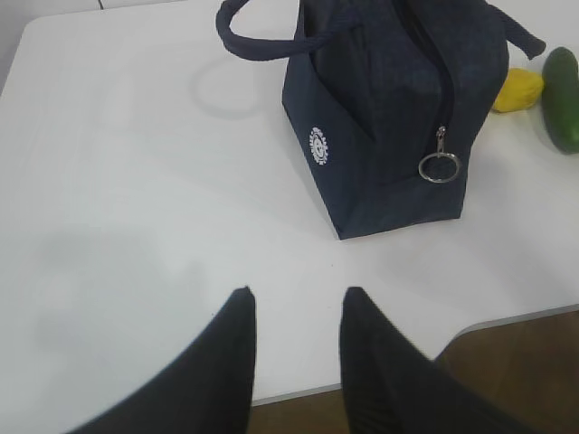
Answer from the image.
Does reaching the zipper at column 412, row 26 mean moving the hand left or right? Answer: Right
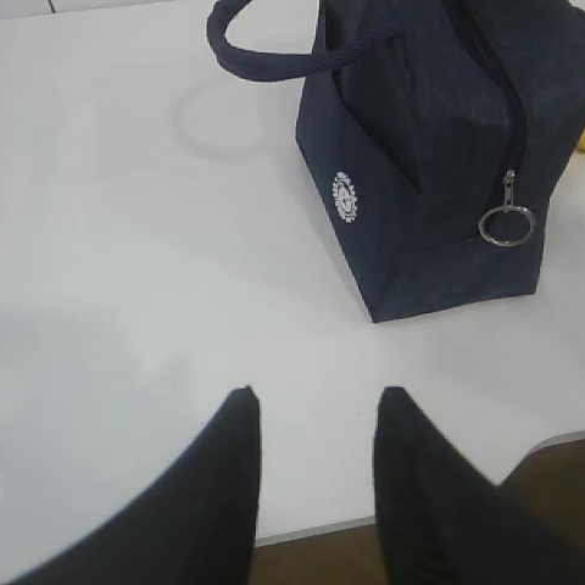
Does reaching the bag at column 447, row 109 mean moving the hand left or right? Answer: Right
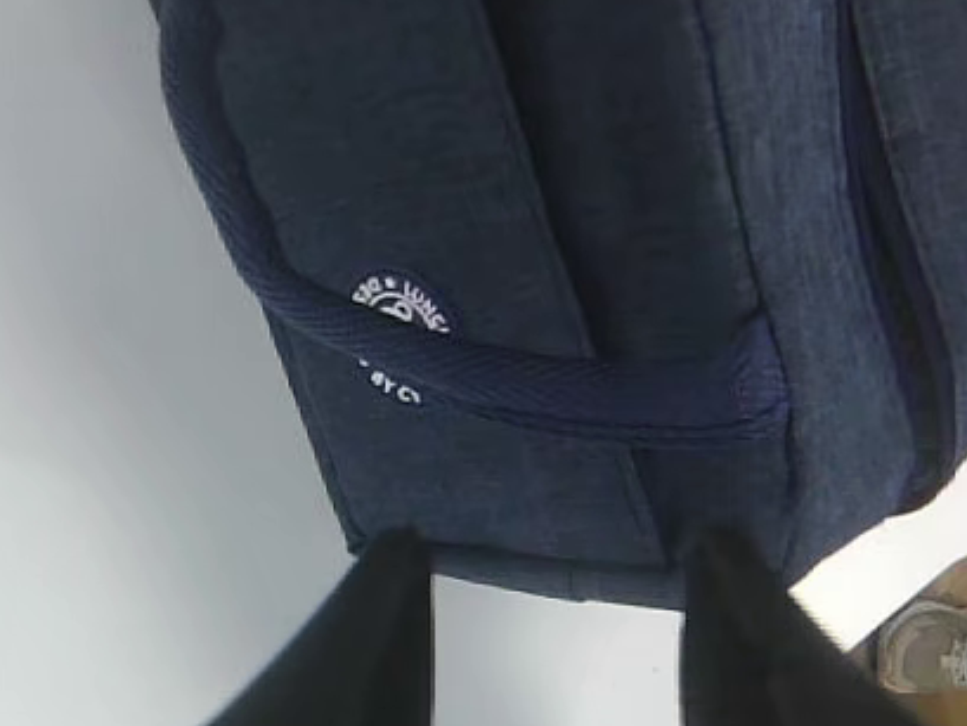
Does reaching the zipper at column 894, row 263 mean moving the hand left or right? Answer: Right
